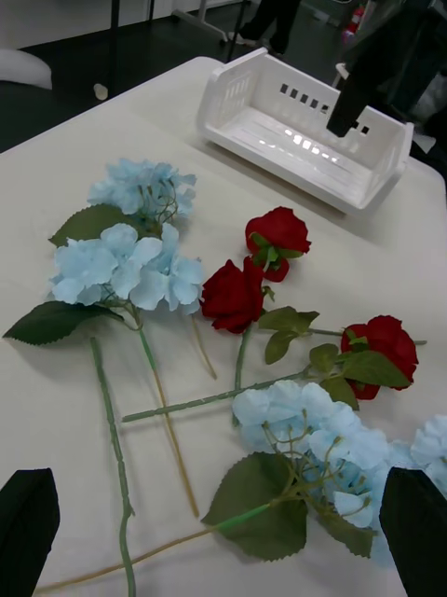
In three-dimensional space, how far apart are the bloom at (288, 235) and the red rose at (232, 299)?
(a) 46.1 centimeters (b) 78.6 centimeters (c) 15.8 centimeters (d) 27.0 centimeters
c
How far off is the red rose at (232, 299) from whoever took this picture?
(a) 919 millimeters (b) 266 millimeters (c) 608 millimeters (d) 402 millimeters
d
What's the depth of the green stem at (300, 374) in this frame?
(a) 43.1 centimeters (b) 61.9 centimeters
a
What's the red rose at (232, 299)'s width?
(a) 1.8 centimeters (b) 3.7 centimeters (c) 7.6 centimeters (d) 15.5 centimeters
c
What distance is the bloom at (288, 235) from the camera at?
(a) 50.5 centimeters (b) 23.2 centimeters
a
